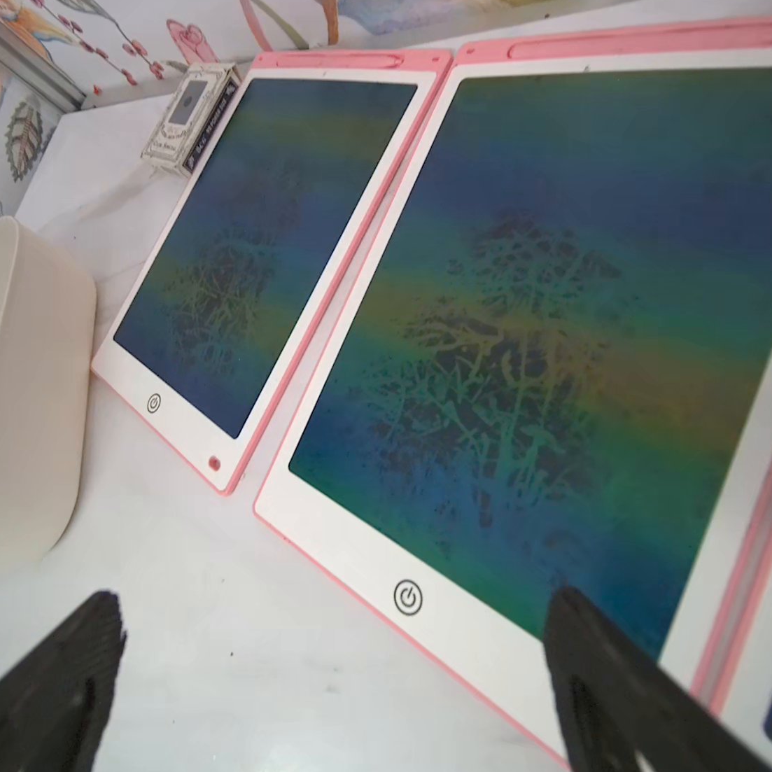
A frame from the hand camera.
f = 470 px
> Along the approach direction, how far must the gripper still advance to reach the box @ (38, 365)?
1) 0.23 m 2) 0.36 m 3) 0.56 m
1
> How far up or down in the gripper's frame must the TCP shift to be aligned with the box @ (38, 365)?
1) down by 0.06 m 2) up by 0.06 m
1
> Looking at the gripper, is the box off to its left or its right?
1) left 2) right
1
